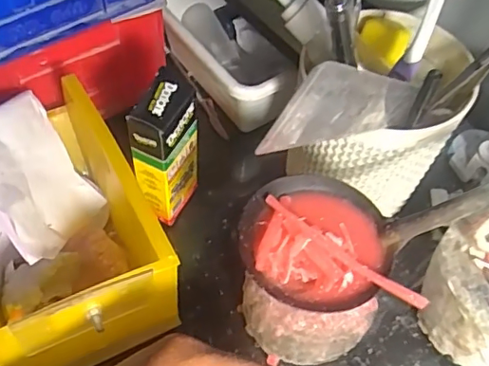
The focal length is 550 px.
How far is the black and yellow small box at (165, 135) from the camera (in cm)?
34.2
